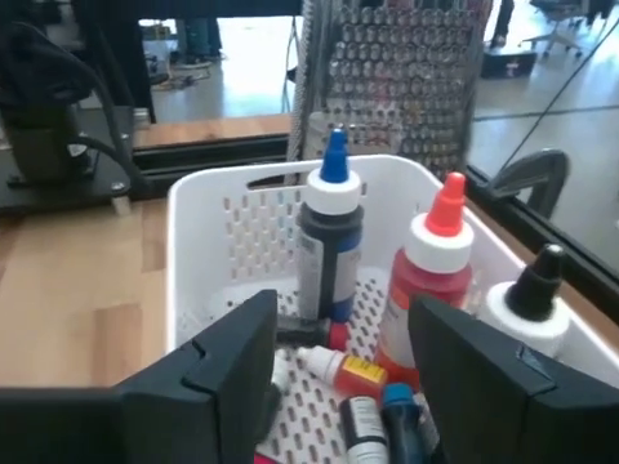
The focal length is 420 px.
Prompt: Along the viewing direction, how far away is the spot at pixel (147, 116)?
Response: Approximately 49.8 cm.

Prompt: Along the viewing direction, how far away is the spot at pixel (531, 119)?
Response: Approximately 297.0 cm.

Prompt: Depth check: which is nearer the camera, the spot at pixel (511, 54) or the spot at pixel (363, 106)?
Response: The spot at pixel (363, 106).

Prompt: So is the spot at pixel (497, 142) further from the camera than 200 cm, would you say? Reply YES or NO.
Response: YES.

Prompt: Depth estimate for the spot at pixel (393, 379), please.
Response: Approximately 21.6 cm.

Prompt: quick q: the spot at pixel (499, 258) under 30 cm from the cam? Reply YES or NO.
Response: YES.

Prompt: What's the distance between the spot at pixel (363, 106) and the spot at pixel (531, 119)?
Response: Approximately 319.8 cm.

